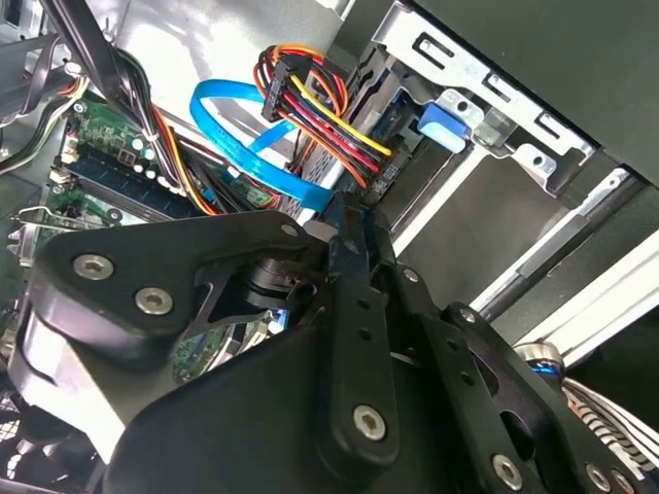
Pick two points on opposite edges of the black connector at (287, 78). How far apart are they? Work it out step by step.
Real size ~ 2.5 cm
Endpoints: (266, 120), (299, 55)
Size in the image = sqrt((299 - 266)**2 + (120 - 55)**2) = 73 px
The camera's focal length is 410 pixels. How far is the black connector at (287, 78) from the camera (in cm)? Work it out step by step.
Depth = focal length * real size / size in the image = 410 * 2.5 / 73 = 14.0 cm
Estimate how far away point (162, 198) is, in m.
0.293
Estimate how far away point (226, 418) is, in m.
0.061
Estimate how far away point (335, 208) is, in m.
0.144
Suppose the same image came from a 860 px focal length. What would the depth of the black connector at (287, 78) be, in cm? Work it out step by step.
Depth = focal length * real size / size in the image = 860 * 2.5 / 73 = 29.5 cm
